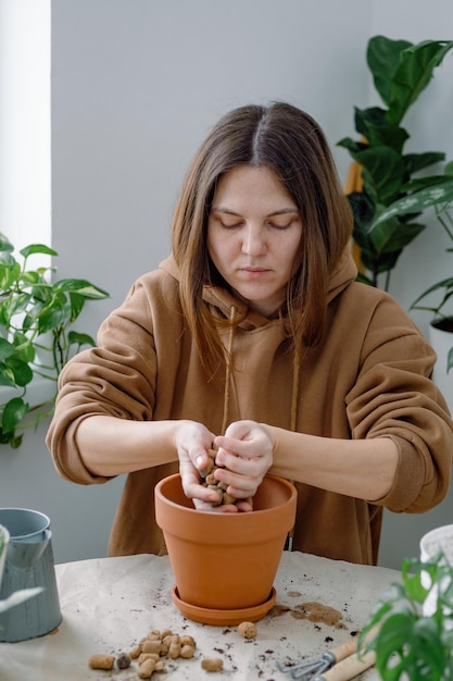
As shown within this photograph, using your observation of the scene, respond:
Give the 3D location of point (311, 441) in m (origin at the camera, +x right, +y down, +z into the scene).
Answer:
(0.12, 0.15, 1.43)

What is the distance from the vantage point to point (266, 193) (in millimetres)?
1502

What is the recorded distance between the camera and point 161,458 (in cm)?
147

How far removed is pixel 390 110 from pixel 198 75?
58cm

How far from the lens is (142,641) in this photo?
1169mm

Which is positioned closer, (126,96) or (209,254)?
(209,254)

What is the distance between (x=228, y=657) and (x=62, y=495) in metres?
1.09

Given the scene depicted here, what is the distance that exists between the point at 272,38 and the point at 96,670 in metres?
1.78

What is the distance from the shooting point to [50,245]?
203 cm

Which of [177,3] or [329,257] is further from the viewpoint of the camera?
[177,3]

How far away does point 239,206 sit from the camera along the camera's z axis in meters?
1.50

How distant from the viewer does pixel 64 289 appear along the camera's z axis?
1.97 meters

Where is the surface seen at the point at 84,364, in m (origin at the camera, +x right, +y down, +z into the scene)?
(-0.23, 0.04, 1.60)

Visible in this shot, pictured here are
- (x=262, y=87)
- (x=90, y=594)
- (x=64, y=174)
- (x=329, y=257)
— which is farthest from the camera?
(x=262, y=87)

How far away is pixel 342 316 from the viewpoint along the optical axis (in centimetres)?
166

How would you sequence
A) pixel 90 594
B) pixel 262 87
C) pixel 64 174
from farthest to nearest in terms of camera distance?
pixel 262 87, pixel 64 174, pixel 90 594

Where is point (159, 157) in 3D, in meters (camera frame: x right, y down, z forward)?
(-0.15, -0.41, 2.22)

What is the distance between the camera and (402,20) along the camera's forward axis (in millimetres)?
2668

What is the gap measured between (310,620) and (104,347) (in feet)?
2.01

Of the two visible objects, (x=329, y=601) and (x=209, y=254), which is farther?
(x=209, y=254)

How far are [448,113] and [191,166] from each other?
1.21 metres

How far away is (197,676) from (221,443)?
1.04ft

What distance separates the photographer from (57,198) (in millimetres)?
2018
